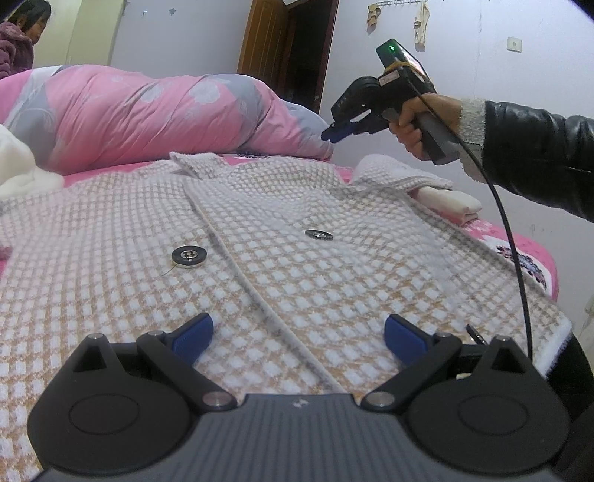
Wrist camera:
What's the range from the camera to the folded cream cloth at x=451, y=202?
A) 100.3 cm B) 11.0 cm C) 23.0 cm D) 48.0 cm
D
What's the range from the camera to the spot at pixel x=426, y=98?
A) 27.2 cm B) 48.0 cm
A
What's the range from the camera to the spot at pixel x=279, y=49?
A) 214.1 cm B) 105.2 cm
A
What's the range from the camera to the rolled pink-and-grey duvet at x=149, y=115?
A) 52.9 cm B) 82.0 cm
A
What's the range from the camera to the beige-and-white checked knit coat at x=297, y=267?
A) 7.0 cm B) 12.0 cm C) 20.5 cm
C
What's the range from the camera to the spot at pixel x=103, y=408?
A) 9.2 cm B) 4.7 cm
B
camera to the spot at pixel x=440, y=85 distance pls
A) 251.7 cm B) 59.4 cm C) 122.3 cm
C
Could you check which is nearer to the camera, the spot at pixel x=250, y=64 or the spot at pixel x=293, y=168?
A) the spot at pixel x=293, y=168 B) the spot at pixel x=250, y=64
A
